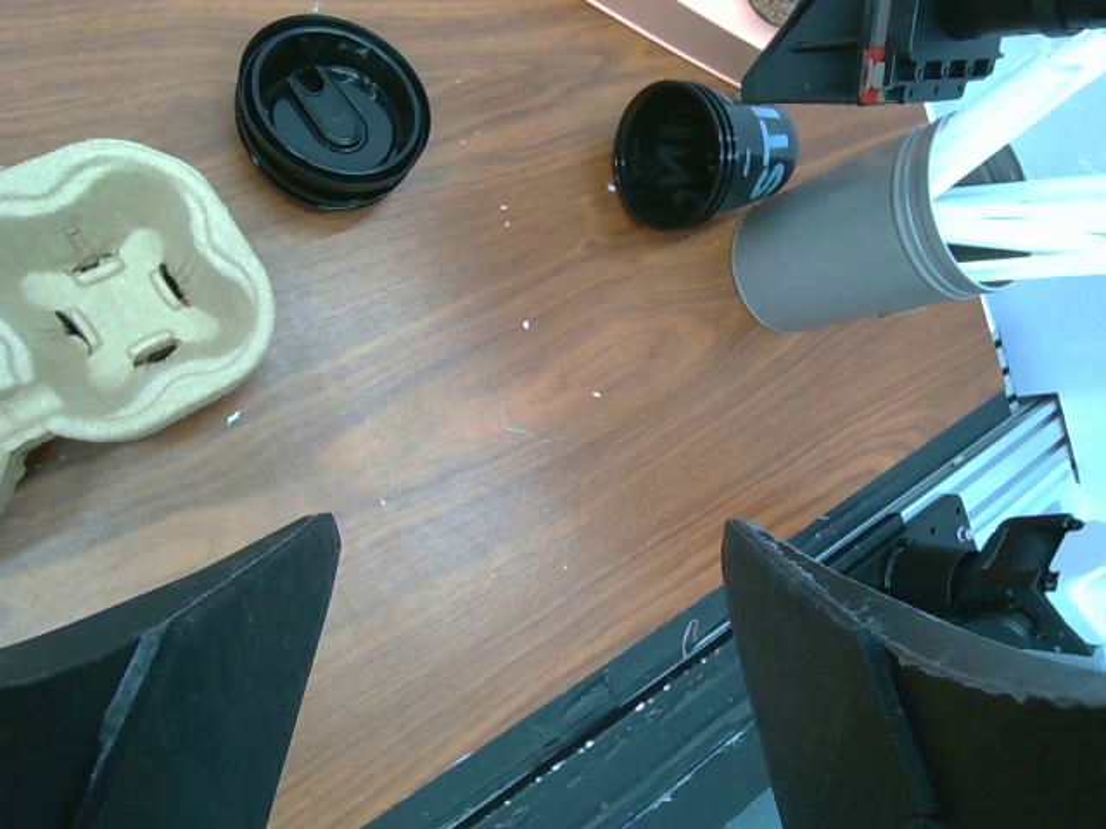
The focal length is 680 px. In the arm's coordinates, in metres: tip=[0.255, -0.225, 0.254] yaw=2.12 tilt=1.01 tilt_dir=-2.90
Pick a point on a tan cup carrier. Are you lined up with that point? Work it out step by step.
Tan cup carrier: at (121, 292)
Going straight down, the gripper lands at: (346, 501)
Error right in the picture: about -0.105 m
Error up in the picture: about 0.093 m
Picture right, in the arm's axes = (cos(yaw), sin(yaw)) = (cos(2.12), sin(2.12)) = (-0.522, 0.853)
Picture up, in the arm's axes = (-sin(yaw), cos(yaw)) = (-0.853, -0.522)
Move = error right * picture right + error up * picture up = -0.105 * (-0.522, 0.853) + 0.093 * (-0.853, -0.522) = (-0.025, -0.138) m
Target = tip + move = (0.255, -0.225) + (-0.025, -0.138) = (0.230, -0.363) m
Length of the move = sqrt((-0.025)^2 + (-0.138)^2) = 0.140 m
Lined up (within 0.02 m)? 0.140 >= 0.02, so no
